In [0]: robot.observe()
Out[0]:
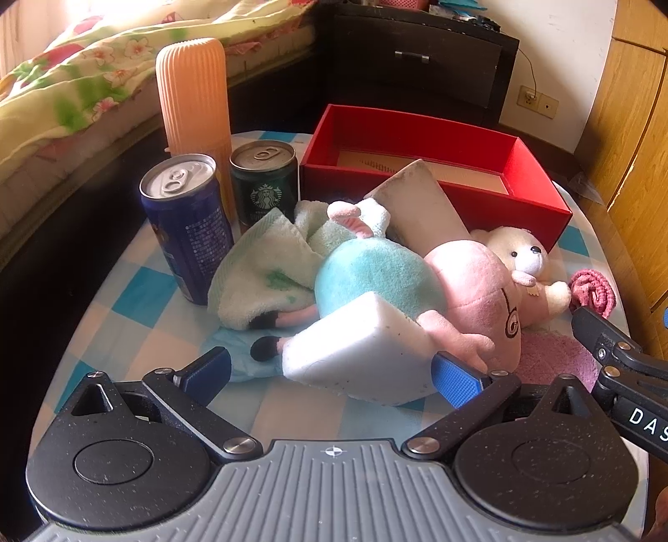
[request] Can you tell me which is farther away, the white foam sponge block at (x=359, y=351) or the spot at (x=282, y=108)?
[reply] The spot at (x=282, y=108)
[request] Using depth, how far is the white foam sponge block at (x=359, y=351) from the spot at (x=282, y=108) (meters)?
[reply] 0.715 metres
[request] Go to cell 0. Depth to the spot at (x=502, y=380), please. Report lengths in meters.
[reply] 0.087 metres
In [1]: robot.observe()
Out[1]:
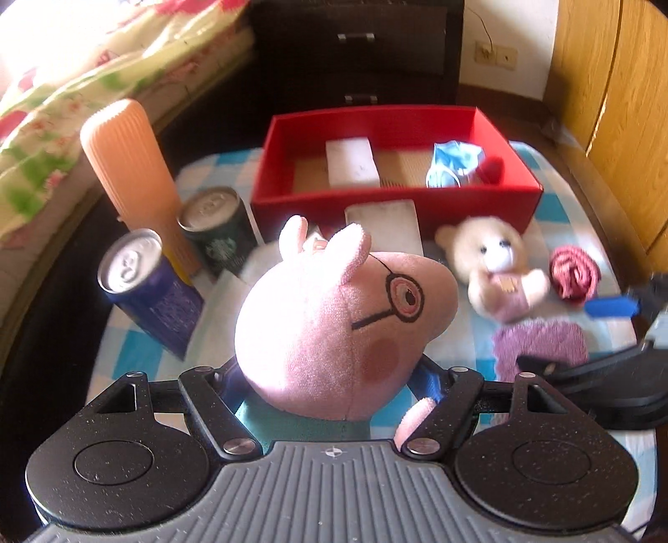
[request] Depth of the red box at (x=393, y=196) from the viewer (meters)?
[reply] 0.251 metres
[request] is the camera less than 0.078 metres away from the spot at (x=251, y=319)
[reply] No
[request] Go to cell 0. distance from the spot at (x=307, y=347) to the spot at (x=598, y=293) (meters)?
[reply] 0.272 metres
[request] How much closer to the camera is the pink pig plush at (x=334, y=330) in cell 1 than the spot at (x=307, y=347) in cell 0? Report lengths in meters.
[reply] 0.036 metres
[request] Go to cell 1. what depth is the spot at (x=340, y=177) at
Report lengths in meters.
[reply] 0.339 metres
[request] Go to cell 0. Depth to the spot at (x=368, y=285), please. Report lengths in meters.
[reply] 0.162 metres
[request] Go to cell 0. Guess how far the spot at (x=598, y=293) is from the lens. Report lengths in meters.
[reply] 0.212 metres
